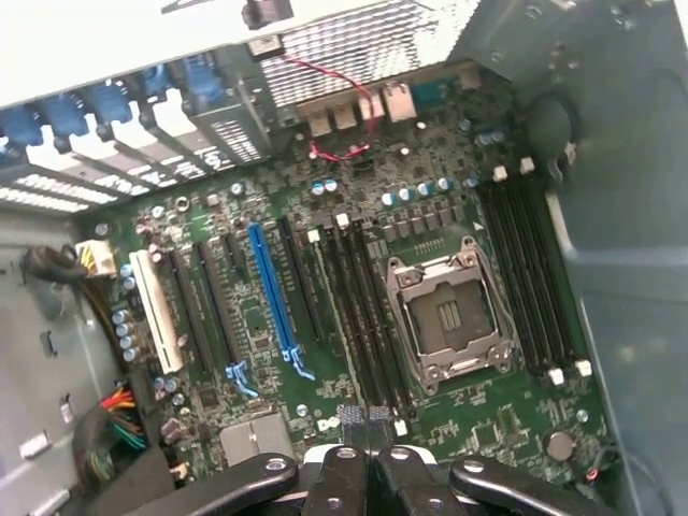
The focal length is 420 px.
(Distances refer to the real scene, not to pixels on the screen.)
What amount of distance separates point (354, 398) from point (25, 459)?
19.2 cm

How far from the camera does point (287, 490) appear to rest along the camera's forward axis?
0.10 metres

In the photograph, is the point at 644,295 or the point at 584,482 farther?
the point at 584,482

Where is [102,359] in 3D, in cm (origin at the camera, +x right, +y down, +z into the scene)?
(-16.4, 6.6, 28.7)

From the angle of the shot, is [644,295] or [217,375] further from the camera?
[217,375]

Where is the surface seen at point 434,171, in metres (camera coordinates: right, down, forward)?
(0.066, -0.066, 0.307)

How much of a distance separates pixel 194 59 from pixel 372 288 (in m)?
0.18

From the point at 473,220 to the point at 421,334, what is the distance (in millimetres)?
91

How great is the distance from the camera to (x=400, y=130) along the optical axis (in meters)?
0.31

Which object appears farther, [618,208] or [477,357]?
[477,357]

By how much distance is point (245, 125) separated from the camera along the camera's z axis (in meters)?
0.22

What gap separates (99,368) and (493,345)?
10.72 inches

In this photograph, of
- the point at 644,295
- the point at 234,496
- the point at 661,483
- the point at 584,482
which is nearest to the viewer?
the point at 234,496

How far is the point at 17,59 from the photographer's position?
151 mm

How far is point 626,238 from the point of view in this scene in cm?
24.2

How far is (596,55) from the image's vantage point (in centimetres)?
22.1

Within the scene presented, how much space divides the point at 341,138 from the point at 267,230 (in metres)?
0.09

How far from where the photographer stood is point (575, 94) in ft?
0.81

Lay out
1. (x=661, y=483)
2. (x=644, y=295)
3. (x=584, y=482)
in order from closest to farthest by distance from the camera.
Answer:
(x=644, y=295) < (x=661, y=483) < (x=584, y=482)

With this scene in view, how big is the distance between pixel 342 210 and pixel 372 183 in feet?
0.10

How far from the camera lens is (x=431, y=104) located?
306 mm

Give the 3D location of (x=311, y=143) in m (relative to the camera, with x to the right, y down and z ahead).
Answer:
(-0.023, -0.085, 0.302)

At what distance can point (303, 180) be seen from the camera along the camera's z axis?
305mm
